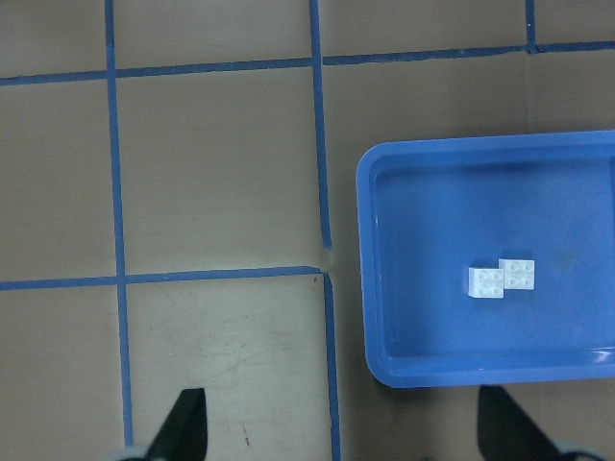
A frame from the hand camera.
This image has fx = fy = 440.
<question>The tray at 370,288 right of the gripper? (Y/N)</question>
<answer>Y</answer>
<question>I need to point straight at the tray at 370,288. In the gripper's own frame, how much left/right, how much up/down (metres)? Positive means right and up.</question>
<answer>0.053, -0.038</answer>
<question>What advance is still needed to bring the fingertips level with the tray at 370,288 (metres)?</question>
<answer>0.321</answer>
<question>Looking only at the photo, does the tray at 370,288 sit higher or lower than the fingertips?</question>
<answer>higher</answer>
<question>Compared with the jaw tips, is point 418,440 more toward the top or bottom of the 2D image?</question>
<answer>bottom</answer>
